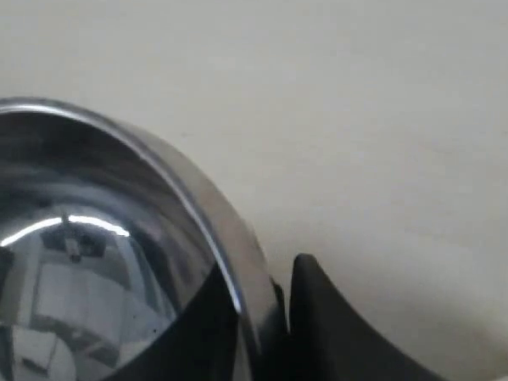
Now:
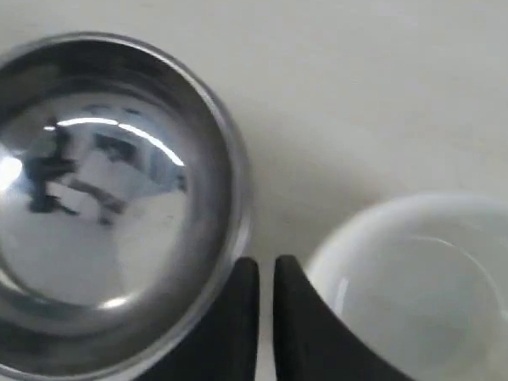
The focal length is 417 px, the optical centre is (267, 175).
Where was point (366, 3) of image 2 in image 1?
[417, 100]
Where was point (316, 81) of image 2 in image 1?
[372, 198]
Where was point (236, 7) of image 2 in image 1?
[272, 129]
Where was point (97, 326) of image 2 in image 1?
out of view
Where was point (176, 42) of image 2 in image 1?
[220, 176]
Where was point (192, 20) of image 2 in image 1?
[231, 151]
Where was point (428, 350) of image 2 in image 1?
out of view
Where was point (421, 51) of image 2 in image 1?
[496, 147]
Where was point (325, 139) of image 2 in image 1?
[393, 266]
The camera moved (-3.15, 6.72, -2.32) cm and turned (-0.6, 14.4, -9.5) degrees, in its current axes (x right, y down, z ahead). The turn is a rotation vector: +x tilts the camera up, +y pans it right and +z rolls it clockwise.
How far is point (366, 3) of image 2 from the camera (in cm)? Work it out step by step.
Match in image 1: (417, 100)
Lens distortion: small
Without the rotation = (417, 100) rotated by (0.6, -14.4, 9.5) degrees = (317, 116)
Shift in y = 116 - 3 = 113 px
Pixels from centre = 116 - 175 = -59 px
Depth = (focal length * move down - pixels from centre * move ahead) / shift = (417 * 6.72 - (-59) * (-2.32)) / 113 = (2802.24 - 136.88) / 113 = 2665.36 / 113 = 23.6 cm
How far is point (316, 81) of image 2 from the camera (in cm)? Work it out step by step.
Match in image 1: (372, 198)
Lens distortion: small
Without the rotation = (372, 198) rotated by (0.6, -14.4, 9.5) degrees = (261, 201)
Shift in y = 201 - 81 = 120 px
Pixels from centre = 201 - 175 = 26 px
Depth = (focal length * move down - pixels from centre * move ahead) / shift = (417 * 6.72 - 26 * (-2.32)) / 120 = (2802.24 - (-60.32)) / 120 = 2862.56 / 120 = 23.9 cm
